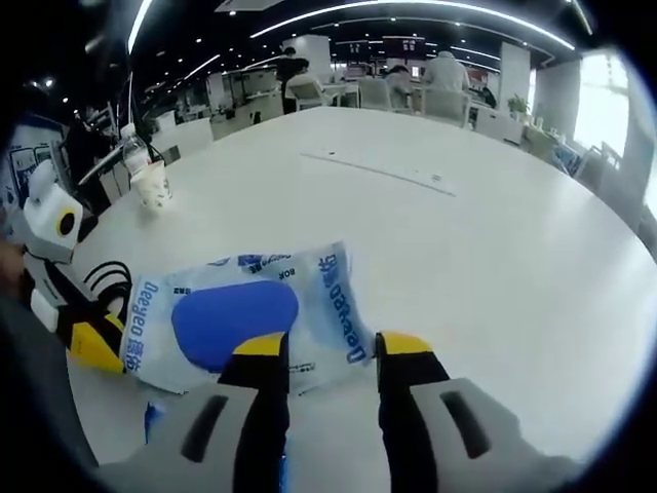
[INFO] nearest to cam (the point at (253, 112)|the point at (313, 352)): point at (313, 352)
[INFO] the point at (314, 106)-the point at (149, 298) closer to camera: point at (149, 298)
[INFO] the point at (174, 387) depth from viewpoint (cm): 10.3
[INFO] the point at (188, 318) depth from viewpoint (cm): 13.7
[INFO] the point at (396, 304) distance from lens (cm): 15.7
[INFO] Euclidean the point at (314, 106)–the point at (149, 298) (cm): 294.1
